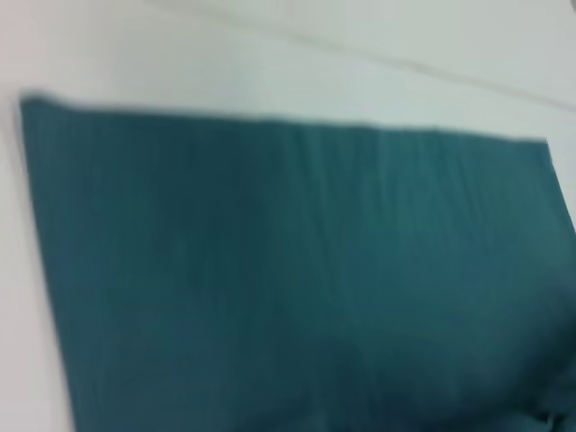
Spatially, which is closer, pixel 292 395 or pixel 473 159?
pixel 292 395

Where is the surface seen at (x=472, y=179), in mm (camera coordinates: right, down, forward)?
(174, -37, 503)

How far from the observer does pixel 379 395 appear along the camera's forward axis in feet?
1.14

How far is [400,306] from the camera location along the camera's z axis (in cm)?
38.9

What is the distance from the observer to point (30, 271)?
256 mm

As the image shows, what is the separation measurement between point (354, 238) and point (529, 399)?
0.20 m

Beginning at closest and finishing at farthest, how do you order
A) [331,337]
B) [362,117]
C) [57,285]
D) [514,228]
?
[57,285]
[331,337]
[362,117]
[514,228]

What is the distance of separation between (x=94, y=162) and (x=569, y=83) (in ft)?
2.22

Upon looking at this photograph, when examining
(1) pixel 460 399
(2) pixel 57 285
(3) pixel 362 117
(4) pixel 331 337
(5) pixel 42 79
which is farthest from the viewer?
(3) pixel 362 117

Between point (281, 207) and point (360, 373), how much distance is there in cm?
11.6

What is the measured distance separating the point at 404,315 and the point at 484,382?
0.09 meters

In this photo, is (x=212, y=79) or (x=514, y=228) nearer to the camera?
(x=212, y=79)

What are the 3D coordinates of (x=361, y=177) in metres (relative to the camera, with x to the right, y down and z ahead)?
(0.060, -0.032, 0.414)

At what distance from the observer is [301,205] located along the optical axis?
0.37 meters

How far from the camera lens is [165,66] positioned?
34.4 centimetres

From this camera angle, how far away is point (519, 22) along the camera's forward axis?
2.322 ft

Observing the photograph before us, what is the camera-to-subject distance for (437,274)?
1.395 feet

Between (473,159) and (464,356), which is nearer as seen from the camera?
(464,356)

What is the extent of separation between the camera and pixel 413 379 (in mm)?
369

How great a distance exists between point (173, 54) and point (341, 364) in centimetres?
22.2

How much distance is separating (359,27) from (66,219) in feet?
1.07

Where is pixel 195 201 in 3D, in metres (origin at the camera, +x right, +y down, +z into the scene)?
(-0.050, -0.011, 0.316)

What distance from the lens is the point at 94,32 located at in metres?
0.32
